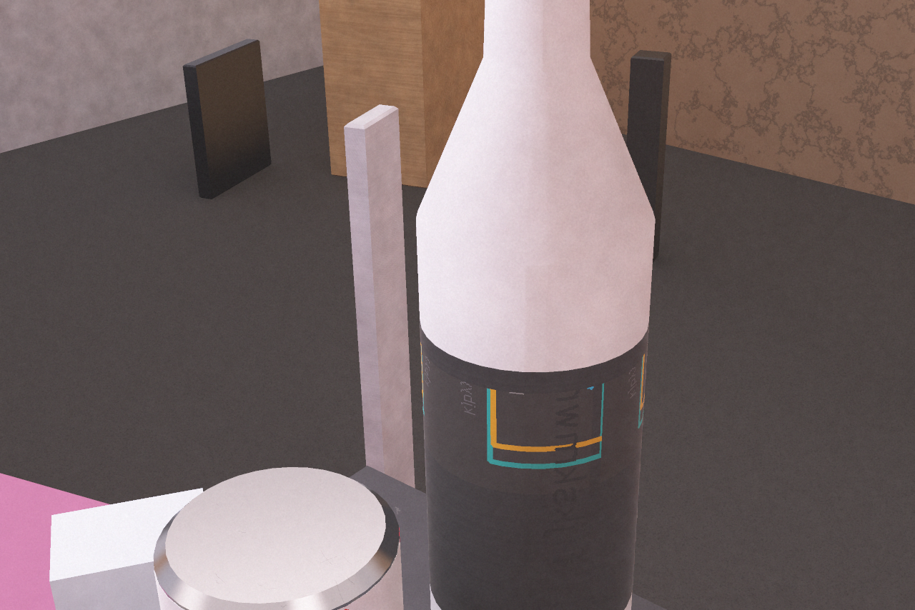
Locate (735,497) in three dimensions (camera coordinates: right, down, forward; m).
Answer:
(0.476, 0.329, 1.972)

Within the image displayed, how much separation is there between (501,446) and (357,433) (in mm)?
1830

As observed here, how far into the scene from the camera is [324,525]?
350 millimetres

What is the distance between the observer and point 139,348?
2.494 metres

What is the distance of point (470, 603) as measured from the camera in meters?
0.401

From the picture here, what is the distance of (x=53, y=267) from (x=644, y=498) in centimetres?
166.6

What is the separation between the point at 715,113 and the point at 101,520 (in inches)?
127.55

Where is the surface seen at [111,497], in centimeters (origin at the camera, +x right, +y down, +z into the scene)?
(-60.3, 33.5, 200.7)

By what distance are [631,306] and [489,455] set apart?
0.216 feet

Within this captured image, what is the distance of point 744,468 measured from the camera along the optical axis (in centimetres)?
204.7

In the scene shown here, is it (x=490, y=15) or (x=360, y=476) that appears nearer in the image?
(x=490, y=15)

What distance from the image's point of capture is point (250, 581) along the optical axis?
32.7cm

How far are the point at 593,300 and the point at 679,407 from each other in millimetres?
1942

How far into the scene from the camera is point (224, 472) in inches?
81.43

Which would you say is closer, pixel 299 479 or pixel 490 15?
pixel 490 15

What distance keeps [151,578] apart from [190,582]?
0.099 meters

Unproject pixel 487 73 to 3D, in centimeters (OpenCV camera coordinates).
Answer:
(0.9, -6.8, 34.0)

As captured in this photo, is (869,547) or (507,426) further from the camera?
(869,547)

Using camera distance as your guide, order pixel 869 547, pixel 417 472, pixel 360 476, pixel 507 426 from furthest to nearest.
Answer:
pixel 417 472 → pixel 869 547 → pixel 360 476 → pixel 507 426

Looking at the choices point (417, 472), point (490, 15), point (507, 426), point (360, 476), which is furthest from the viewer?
point (417, 472)

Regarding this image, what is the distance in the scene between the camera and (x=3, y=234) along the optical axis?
3081 millimetres

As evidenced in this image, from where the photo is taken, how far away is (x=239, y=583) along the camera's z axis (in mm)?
327

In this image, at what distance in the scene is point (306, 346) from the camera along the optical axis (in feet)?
8.154
